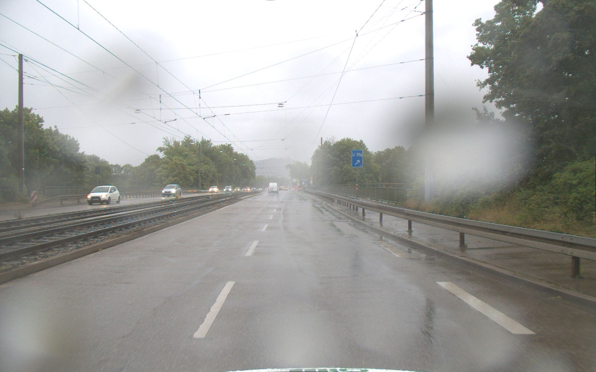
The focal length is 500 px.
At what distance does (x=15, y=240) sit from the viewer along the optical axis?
12.3 meters

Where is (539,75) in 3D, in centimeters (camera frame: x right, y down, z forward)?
(778, -339, 1650)

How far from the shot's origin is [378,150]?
27.5 metres

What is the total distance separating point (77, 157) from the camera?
54717 mm

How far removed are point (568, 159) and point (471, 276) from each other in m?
11.3

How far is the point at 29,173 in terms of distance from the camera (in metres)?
48.6

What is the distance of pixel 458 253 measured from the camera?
1091 cm

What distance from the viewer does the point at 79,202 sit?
149 ft

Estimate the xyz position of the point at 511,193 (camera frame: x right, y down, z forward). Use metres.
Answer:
(7.83, 0.38, 18.84)

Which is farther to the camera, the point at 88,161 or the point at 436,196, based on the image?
the point at 88,161

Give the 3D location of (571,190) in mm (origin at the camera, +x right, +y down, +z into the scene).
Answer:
(7349, 192, 13719)

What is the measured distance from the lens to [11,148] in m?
42.8

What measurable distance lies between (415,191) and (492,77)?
6.95m

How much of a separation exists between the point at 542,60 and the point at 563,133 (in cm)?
242

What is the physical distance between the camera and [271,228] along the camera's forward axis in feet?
59.1

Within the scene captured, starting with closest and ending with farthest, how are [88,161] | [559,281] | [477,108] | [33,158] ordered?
[559,281] < [477,108] < [33,158] < [88,161]

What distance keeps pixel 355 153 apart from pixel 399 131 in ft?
8.69

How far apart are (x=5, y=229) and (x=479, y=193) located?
16962 millimetres

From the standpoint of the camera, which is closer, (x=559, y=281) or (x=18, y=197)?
(x=559, y=281)

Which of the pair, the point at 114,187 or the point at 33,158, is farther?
the point at 33,158

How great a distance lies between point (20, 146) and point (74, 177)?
39.4 feet

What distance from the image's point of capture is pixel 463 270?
914cm

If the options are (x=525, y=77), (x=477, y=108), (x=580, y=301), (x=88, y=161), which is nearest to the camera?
(x=580, y=301)
